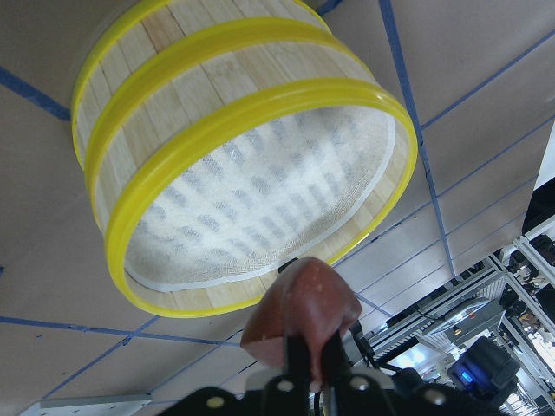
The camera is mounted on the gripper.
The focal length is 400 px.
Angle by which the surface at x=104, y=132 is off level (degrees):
89
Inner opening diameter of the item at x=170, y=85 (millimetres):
213
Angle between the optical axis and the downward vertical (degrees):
59
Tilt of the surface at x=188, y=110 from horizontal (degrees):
86
